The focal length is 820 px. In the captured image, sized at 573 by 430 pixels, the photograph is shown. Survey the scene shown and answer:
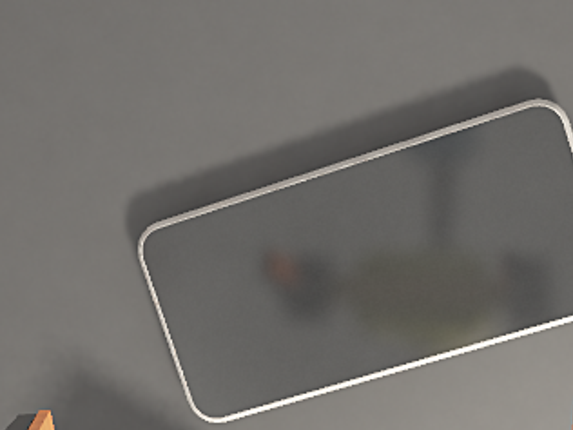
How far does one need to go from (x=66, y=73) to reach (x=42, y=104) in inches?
0.51

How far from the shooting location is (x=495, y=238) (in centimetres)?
24.5

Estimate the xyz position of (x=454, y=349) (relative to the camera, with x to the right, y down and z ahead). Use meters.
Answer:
(0.052, 0.042, 0.251)

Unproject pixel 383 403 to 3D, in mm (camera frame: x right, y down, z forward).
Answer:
(32, 61, 266)

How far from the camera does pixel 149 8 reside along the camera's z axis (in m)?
0.27

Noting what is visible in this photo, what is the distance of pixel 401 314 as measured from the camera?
25.3 centimetres

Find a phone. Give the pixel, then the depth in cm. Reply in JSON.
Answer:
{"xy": [379, 263], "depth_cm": 25.3}

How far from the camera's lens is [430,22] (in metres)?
0.25

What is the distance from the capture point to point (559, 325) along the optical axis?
0.25 metres

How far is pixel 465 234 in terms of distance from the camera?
0.810 ft

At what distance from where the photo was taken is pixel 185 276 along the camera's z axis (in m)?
0.27

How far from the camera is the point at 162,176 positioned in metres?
0.27
